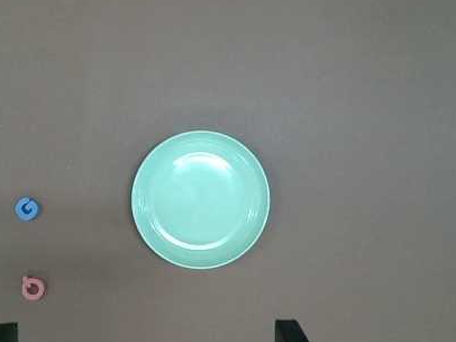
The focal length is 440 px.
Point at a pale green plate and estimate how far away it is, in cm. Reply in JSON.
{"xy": [201, 191], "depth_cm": 64.1}
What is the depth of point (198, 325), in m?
0.651
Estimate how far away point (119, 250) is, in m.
0.644
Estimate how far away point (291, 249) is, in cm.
65.1
